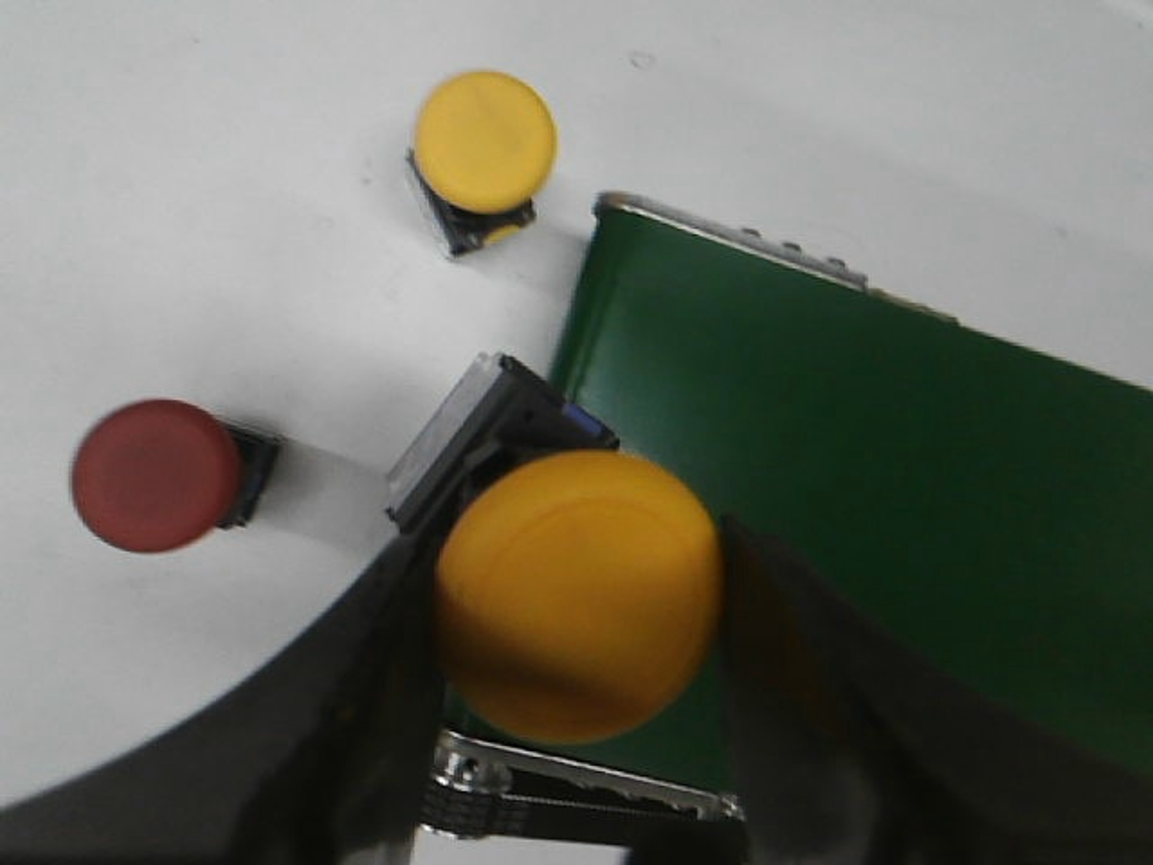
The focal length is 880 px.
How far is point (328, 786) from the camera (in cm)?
7.3
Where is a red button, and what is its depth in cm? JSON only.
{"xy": [157, 464], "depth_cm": 21.7}
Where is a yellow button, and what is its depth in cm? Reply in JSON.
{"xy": [487, 134], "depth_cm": 23.7}
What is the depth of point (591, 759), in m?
0.242
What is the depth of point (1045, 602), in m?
0.268
